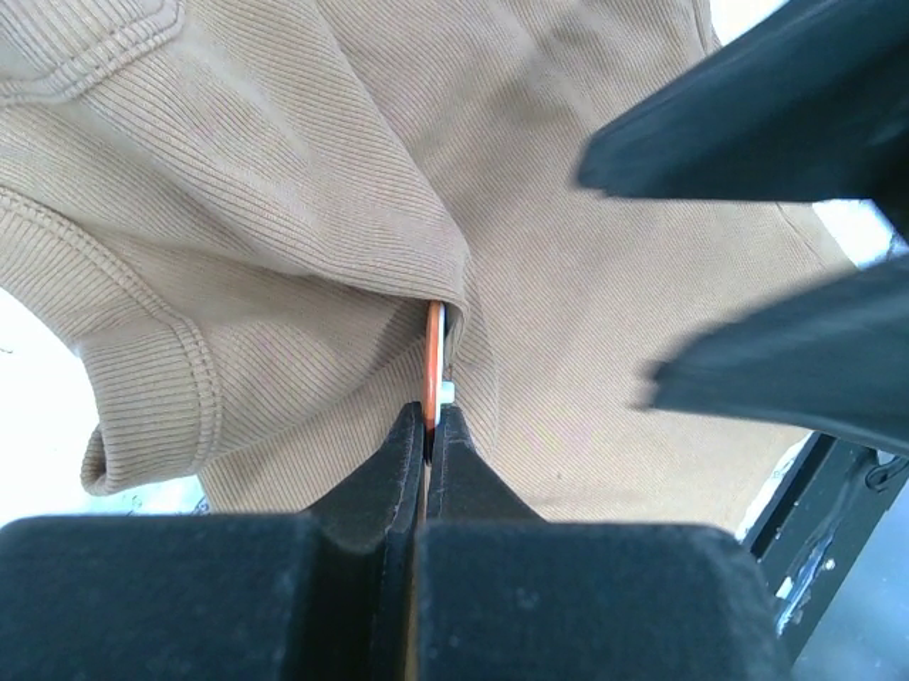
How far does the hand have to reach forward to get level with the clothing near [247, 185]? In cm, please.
1.5 cm
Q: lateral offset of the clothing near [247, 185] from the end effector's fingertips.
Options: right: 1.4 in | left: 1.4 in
left: 1.4 in
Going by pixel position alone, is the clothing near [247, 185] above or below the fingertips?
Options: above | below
above
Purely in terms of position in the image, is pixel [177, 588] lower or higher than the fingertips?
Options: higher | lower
lower
